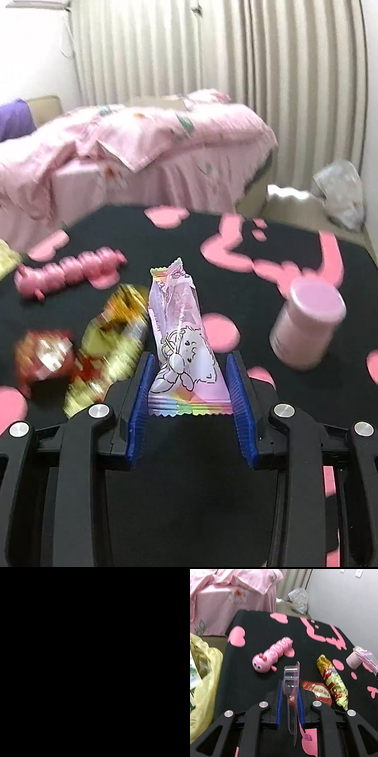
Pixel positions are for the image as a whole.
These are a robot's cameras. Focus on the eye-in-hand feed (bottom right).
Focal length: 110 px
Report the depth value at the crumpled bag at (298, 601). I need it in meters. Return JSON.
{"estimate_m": 1.636}
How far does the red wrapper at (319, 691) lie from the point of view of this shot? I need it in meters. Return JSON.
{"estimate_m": 0.211}
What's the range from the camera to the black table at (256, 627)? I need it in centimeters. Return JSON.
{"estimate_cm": 33.7}
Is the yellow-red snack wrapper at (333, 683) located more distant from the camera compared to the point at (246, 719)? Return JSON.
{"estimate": true}
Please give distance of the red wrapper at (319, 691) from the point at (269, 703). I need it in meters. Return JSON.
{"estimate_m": 0.154}
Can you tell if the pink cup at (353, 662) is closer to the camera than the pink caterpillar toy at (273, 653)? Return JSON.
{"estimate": false}
